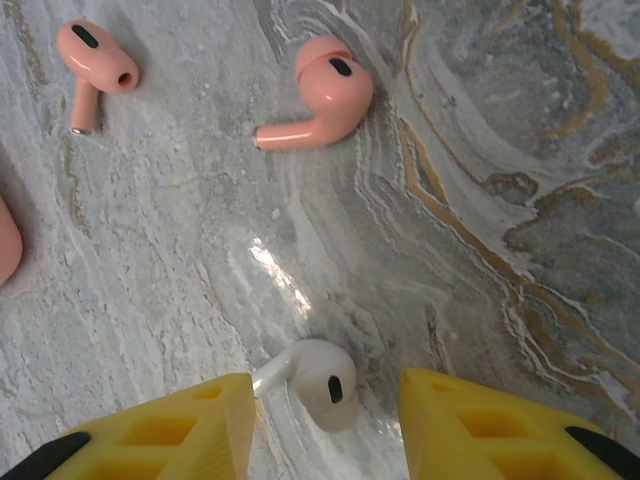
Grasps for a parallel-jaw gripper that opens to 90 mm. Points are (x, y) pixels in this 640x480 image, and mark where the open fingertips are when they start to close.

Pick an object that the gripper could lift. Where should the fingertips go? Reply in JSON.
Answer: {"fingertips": [[285, 473], [374, 270]]}

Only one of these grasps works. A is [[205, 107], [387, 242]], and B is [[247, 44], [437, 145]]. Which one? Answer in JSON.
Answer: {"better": "B", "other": "slips"}

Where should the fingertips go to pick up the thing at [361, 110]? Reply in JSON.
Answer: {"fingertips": [[239, 34], [444, 161]]}

